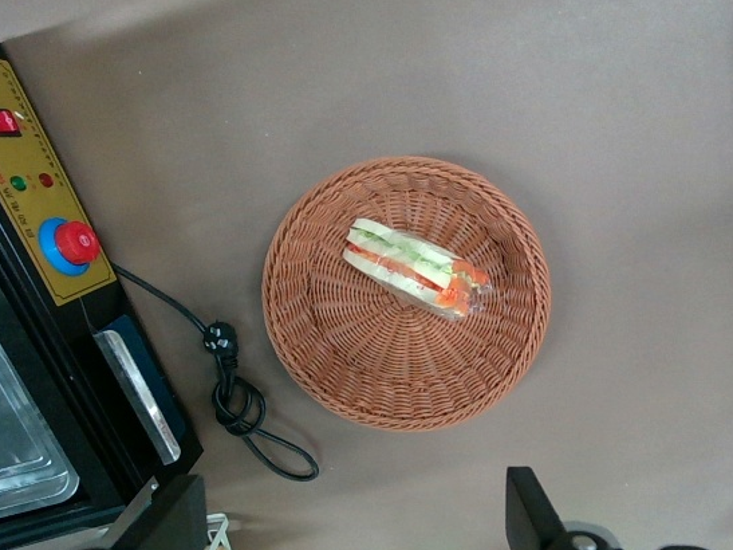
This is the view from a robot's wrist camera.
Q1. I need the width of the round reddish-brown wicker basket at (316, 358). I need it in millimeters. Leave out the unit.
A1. 294

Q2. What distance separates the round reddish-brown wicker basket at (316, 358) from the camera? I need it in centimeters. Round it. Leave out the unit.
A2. 58

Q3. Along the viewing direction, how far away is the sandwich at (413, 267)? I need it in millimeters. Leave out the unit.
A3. 473

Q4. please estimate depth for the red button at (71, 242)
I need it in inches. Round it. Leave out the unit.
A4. 20

